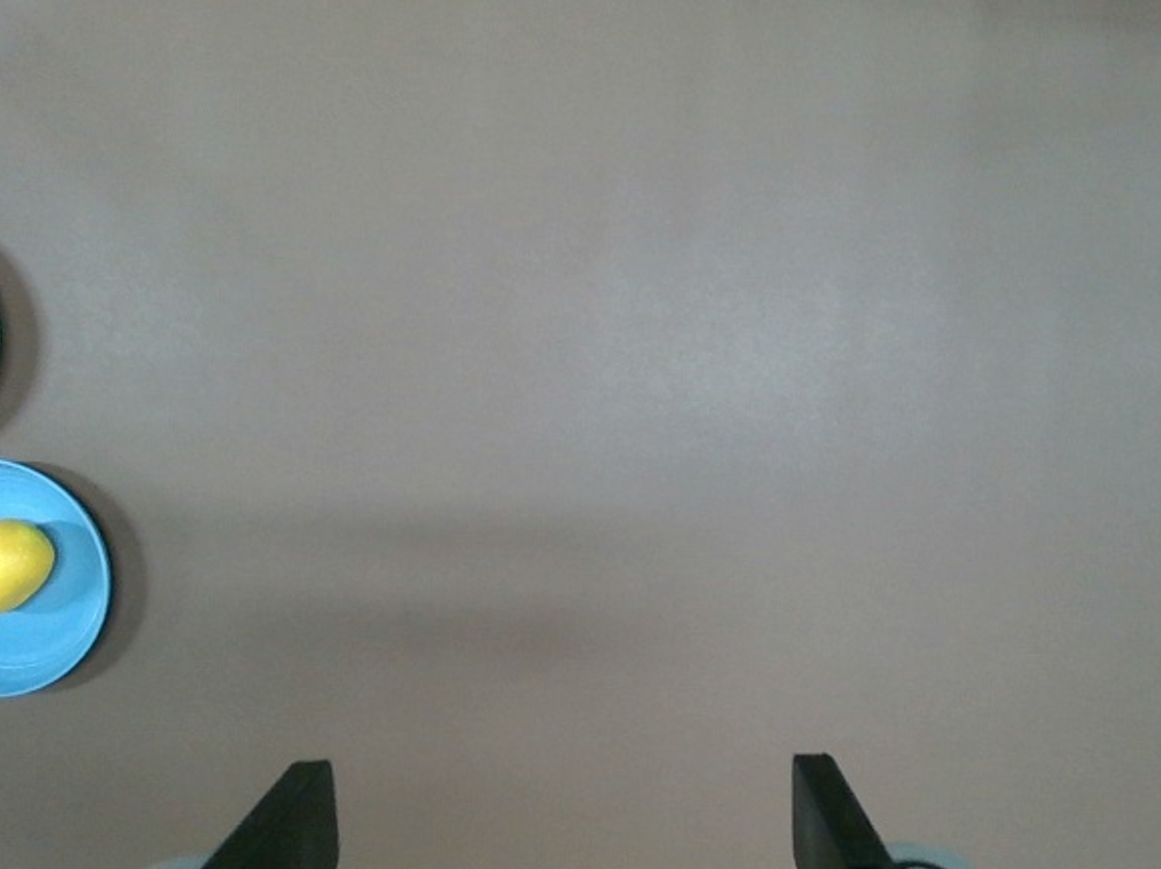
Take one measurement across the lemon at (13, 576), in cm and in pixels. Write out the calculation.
Actual span ≈ 7.1 cm
Endpoints: (13, 520), (13, 609)
Span in the image = 609 - 520 = 89 px
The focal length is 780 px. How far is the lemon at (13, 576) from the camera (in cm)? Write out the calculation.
Depth = focal length · actual span / span in the image = 780 · 7.1 / 89 = 62.2 cm
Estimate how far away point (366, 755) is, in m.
0.661
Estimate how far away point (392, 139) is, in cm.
61.4
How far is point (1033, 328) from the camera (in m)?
0.615
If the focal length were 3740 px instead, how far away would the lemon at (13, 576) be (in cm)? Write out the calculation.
Depth = focal length · actual span / span in the image = 3740 · 7.1 / 89 = 298.4 cm
